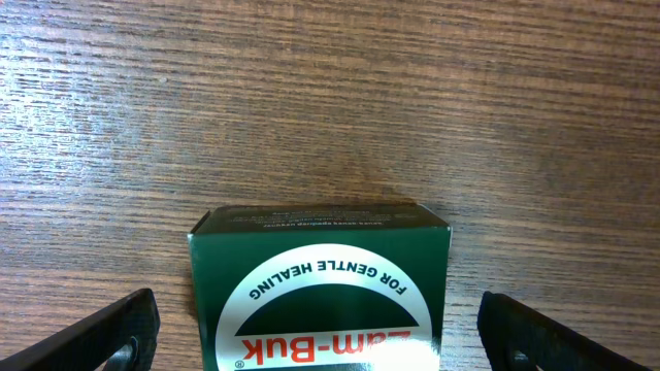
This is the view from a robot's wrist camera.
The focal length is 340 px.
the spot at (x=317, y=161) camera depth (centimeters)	10
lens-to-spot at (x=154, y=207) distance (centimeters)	10
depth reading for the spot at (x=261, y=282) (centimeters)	8
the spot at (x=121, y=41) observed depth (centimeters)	9
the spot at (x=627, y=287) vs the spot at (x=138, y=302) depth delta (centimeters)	3
